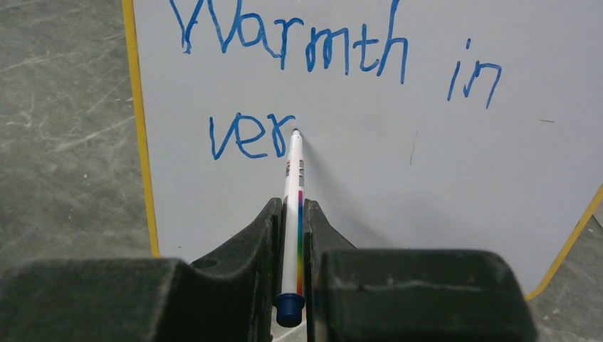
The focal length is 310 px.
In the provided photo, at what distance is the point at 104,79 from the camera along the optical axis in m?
0.38

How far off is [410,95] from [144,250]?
10.83 inches

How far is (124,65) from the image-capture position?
388 mm

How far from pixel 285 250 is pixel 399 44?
14.4cm

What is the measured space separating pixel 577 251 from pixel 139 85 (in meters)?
0.47

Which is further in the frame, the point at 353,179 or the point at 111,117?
the point at 111,117

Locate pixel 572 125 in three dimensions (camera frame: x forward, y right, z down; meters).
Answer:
(0.205, 0.186, -0.031)

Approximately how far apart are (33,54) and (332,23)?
405mm

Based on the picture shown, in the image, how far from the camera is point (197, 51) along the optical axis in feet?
0.63

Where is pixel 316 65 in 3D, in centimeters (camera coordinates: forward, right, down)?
(19.3, 0.9, -6.6)

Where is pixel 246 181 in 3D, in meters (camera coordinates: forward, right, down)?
(0.231, -0.041, 0.008)

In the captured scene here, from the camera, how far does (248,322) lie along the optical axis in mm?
66

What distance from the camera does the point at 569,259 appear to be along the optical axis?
338 millimetres

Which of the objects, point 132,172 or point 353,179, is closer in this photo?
point 353,179

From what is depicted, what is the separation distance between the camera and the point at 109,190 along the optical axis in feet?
1.06

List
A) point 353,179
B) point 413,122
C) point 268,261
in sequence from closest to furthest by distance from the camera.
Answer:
point 268,261 → point 413,122 → point 353,179

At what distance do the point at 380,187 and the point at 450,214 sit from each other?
63mm

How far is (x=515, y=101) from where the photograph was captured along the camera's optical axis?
19.9cm

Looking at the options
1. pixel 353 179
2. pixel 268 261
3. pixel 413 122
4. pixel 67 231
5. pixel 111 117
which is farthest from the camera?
pixel 111 117

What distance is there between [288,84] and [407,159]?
10.0cm

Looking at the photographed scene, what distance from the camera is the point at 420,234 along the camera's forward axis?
9.84 inches

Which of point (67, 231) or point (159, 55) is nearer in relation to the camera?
point (159, 55)

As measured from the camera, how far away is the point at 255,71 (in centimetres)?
19.6
